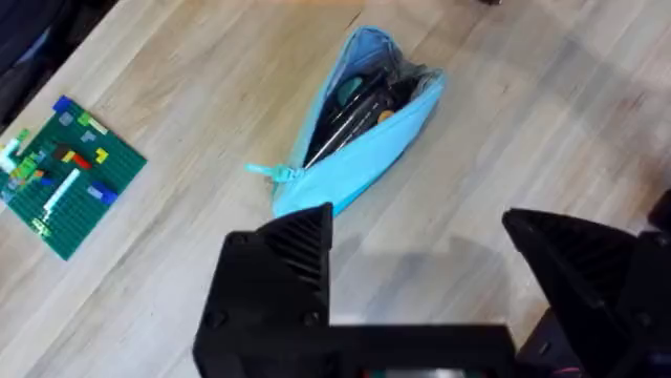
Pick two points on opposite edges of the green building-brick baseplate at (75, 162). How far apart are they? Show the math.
Actual size: about 16.0 cm
Endpoints: (26, 223), (104, 127)
Apparent size = sqrt((104 - 26)^2 + (223 - 127)^2) = 124 px
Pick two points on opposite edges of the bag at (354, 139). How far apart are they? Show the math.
Actual size: about 10.8 cm
Endpoints: (311, 105), (388, 166)
Apparent size = sqrt((388 - 311)^2 + (166 - 105)^2) = 98 px
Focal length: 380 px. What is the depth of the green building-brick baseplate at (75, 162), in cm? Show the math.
Depth = focal length * actual size / apparent size = 380 * 16.0 / 124 = 49.0 cm
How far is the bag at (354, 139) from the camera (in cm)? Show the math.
Depth = focal length * actual size / apparent size = 380 * 10.8 / 98 = 41.9 cm
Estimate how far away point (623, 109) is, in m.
0.434
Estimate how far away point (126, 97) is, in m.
0.527
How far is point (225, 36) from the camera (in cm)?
52.6
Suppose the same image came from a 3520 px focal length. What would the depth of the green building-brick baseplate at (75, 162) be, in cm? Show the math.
Depth = focal length * actual size / apparent size = 3520 * 16.0 / 124 = 454.2 cm
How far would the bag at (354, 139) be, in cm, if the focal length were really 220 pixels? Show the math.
Depth = focal length * actual size / apparent size = 220 * 10.8 / 98 = 24.2 cm
